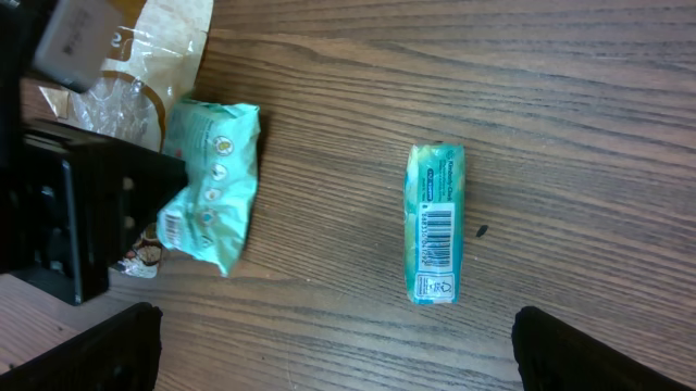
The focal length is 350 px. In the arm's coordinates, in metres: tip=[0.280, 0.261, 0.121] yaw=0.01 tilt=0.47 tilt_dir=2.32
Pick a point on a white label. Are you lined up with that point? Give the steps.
White label: pixel (436, 213)
Spot straight below the gripper: (399, 252)
Error right in the image ~ 0.017 m
Error up in the image ~ 0.020 m
Image right, in the arm's axes = (cos(yaw), sin(yaw)) = (cos(0.01), sin(0.01)) = (1.000, 0.010)
Image up, in the arm's axes = (-sin(yaw), cos(yaw)) = (-0.010, 1.000)
Move = error right * image right + error up * image up = 0.017 * (1.000, 0.010) + 0.020 * (-0.010, 1.000) = (0.017, 0.020) m
Goal = tip + move = (0.280, 0.261) + (0.017, 0.020) = (0.297, 0.281) m
Length of the move = sqrt(0.017**2 + 0.020**2) = 0.026 m
Lined up (within 0.02 m)? 0.026 >= 0.02, so no
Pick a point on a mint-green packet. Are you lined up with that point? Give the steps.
Mint-green packet: pixel (436, 168)
Spot straight below the gripper: (399, 252)
Error right in the image ~ 0.016 m
Error up in the image ~ 0.041 m
Image right, in the arm's axes = (cos(yaw), sin(yaw)) = (cos(0.01), sin(0.01)) = (1.000, 0.010)
Image up, in the arm's axes = (-sin(yaw), cos(yaw)) = (-0.010, 1.000)
Move = error right * image right + error up * image up = 0.016 * (1.000, 0.010) + 0.041 * (-0.010, 1.000) = (0.016, 0.041) m
Goal = tip + move = (0.280, 0.261) + (0.016, 0.041) = (0.296, 0.302) m
Length of the move = sqrt(0.016**2 + 0.041**2) = 0.044 m
Lined up (within 0.02 m)? 0.044 >= 0.02, so no
